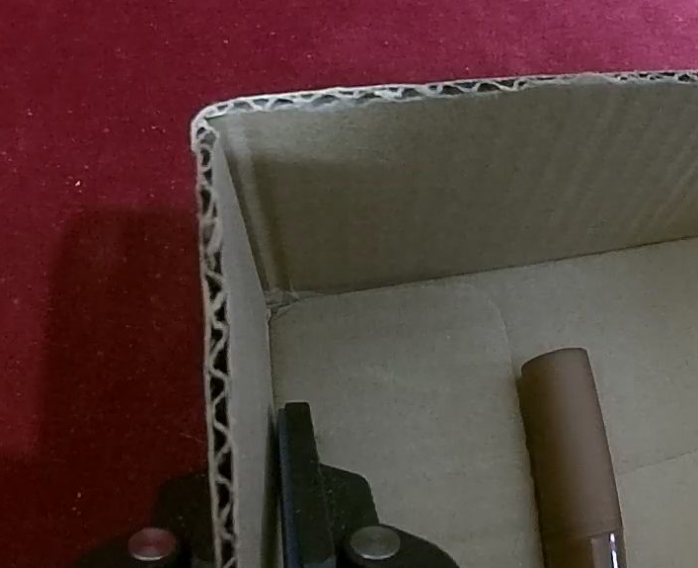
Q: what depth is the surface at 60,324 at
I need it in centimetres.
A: ~13.7 centimetres
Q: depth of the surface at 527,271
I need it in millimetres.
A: ~147 millimetres
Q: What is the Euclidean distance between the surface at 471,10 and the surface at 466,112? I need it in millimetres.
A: ~118 millimetres
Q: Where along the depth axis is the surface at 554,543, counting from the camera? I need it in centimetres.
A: ~11.6 centimetres
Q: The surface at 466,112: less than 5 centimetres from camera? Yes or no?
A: no
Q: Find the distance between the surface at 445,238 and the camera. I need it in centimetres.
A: ~12.6 centimetres
